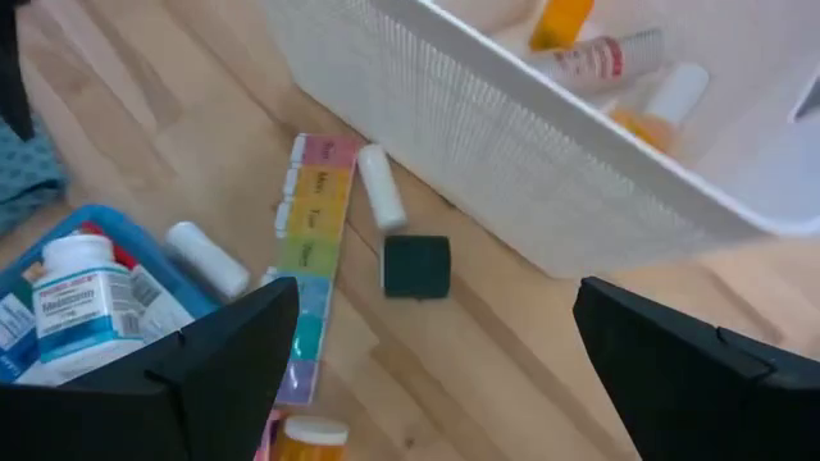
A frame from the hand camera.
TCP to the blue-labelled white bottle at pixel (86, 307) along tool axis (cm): 13.8
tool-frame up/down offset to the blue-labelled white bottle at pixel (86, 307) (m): down: 0.087
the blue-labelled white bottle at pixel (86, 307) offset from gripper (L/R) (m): left: 0.220
